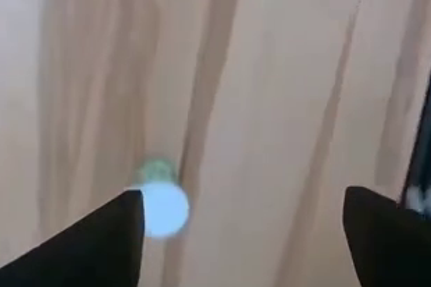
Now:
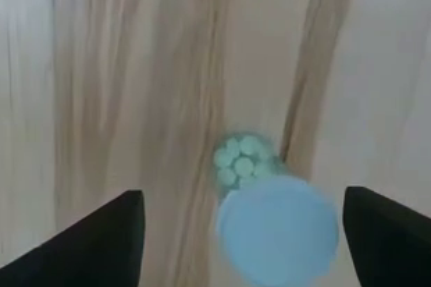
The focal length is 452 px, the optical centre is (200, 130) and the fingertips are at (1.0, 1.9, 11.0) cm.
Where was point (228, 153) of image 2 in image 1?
[147, 170]
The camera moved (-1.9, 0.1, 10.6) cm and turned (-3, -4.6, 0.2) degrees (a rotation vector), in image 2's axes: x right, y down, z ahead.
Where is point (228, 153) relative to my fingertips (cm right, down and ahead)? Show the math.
Match in image 1: (147, 170)
Lens distortion: small
Without the rotation = (147, 170) rotated by (3, 4.6, -0.2) degrees = (184, 146)
Parallax in x = 184 - 228 = -44 px
Pixels from centre = 184 - 200 = -16 px
Depth = (focal length × move right - pixels from centre × move ahead) / parallax = (452 × (-1.9) - (-16) × 10.6) / (-44) = (-858.8 - (-169.6)) / (-44) = -689.2 / (-44) = 15.7 cm
Right of the camera = (x - centre x) × depth / focal length = (228 - 200) × 15.7 / 452 = 1.0 cm
Down from the camera = (y - centre y) × depth / focal length = (153 - 130) × 15.7 / 452 = 0.8 cm
Offset = (right, down, depth) - fingertips = (1.0, 0.8, 15.7) - (1.0, 1.9, 11.0) = (0.0, -1.1, 4.7) cm
If I closed now, would that point be between the fingertips? no
